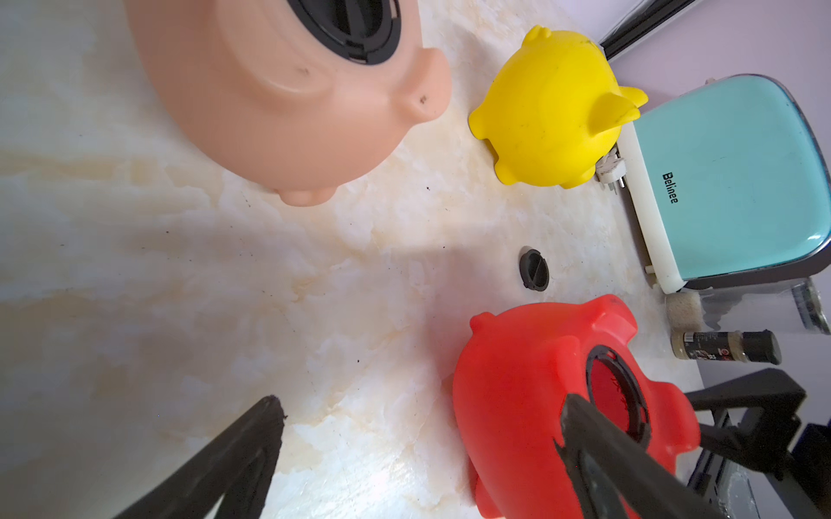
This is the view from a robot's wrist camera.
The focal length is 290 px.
The black stopper at [532, 262]: nearer than 90 millimeters to the end effector's fingertips? Return JSON. -> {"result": false}
